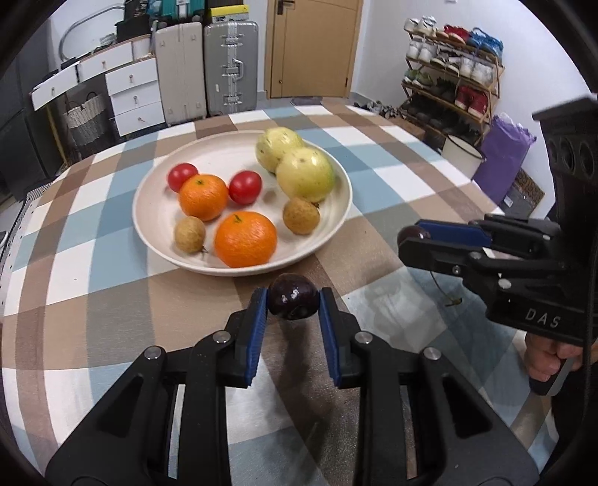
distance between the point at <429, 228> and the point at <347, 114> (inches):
14.1
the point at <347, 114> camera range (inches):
16.2
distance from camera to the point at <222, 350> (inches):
2.8
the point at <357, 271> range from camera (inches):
6.7
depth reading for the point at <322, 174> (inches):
7.1
